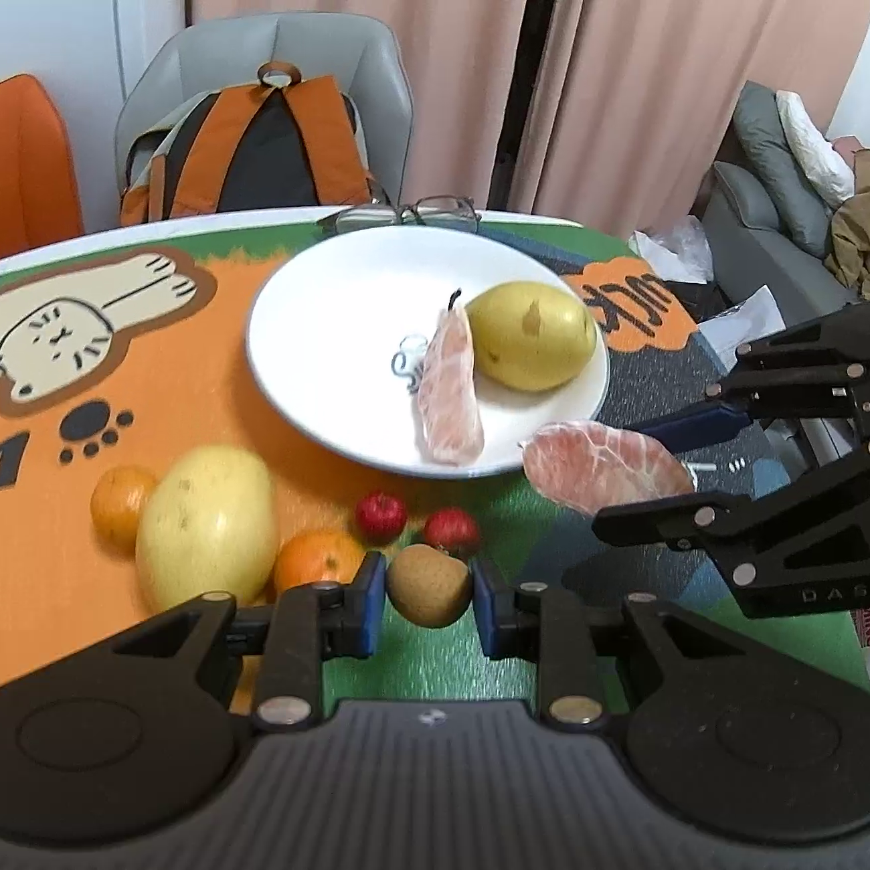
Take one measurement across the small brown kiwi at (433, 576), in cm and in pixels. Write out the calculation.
Real size ≈ 2.5 cm
Opposite edges: (411, 622), (446, 551)
Apparent size = √((446 - 411)² + (622 - 551)²) = 79 px
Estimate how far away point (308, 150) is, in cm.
54.7
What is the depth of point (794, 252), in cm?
135.0
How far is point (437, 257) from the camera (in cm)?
33.0
